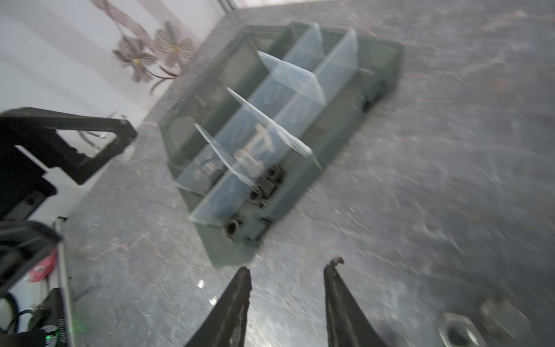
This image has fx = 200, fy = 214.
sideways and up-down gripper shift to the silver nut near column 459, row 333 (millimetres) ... 130 right / 78 down
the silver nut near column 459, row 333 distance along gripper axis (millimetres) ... 16
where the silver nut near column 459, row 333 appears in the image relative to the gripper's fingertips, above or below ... below
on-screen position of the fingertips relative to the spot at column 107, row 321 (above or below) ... above
